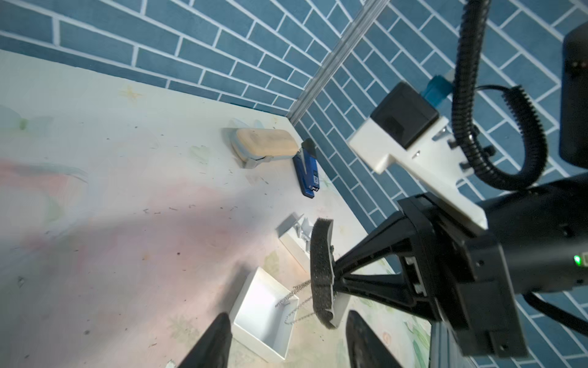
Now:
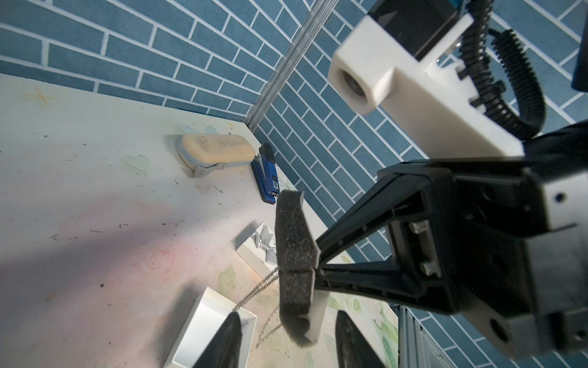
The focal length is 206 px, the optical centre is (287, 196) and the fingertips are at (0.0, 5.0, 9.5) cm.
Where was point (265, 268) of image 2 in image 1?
[304, 257]
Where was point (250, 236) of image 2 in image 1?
[292, 226]
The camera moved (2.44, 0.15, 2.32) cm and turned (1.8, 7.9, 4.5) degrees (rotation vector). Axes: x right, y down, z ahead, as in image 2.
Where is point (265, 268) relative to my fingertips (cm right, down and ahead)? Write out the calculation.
Same point in image 1: (304, 257)
Lens distortion: small
Corrected for the turn = (304, 257) rotated by (-1.8, -7.9, -4.5) degrees = (281, 263)
Parallax in x = 281 - 265 = 16 px
Pixels from centre = 281 - 287 = -6 px
Depth = (focal length × move right - pixels from centre × move ahead) / parallax = (206 × 2.44 - (-6) × 2.32) / 16 = (502.64 - (-13.92)) / 16 = 516.56 / 16 = 32.3 cm
Right of the camera ≈ -3.5 cm
Down from the camera ≈ 10.5 cm
From the fingertips = (right, down, depth) - fingertips = (-3.5, 10.5, 32.3) - (0.0, 5.0, 9.5) = (-3.5, 5.5, 22.8) cm
If I closed now, would that point be between the fingertips? no
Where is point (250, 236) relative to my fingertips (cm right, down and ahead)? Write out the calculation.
Same point in image 1: (292, 226)
Lens distortion: small
Corrected for the turn = (292, 226) rotated by (-1.8, -7.9, -4.5) degrees = (266, 233)
Parallax in x = 266 - 250 = 16 px
Pixels from centre = 266 - 287 = -21 px
Depth = (focal length × move right - pixels from centre × move ahead) / parallax = (206 × 2.44 - (-21) × 2.32) / 16 = (502.64 - (-48.72)) / 16 = 551.36 / 16 = 34.5 cm
Right of the camera ≈ -6.2 cm
Down from the camera ≈ 6.2 cm
From the fingertips = (right, down, depth) - fingertips = (-6.2, 6.2, 34.5) - (0.0, 5.0, 9.5) = (-6.2, 1.2, 25.0) cm
If I closed now, would that point be between the fingertips? no
